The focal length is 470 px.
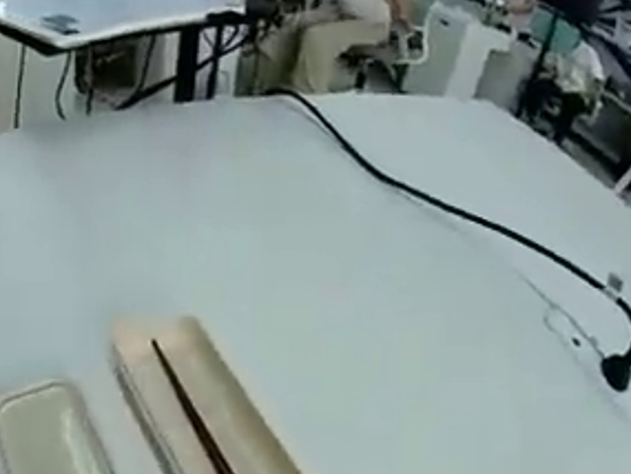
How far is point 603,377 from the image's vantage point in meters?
0.368

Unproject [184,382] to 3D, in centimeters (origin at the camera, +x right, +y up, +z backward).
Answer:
(-7.0, -7.9, -24.0)

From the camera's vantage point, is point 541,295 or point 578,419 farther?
point 541,295

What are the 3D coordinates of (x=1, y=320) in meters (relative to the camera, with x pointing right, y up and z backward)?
(-0.196, -0.048, -0.243)

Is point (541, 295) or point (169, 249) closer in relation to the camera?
point (169, 249)

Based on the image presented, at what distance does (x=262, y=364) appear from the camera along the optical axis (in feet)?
0.908

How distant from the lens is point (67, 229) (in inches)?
12.84

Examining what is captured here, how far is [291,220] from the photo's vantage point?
40.7 centimetres

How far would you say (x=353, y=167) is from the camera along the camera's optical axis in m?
0.522

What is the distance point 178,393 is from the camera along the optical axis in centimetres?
23.4

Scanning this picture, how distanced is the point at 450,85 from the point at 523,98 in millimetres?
1099

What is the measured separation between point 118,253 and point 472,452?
283mm

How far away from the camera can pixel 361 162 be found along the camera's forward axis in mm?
528

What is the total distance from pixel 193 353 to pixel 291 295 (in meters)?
0.099

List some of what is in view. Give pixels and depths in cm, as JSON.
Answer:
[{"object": "shallower tray", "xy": [54, 455], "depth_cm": 19.0}, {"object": "long wooden cutlery case", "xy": [224, 446], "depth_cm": 21.6}, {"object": "white table", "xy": [428, 344], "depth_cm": 33.2}]

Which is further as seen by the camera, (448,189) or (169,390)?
(448,189)

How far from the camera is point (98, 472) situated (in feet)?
0.628

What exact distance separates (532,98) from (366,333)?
436.3 centimetres
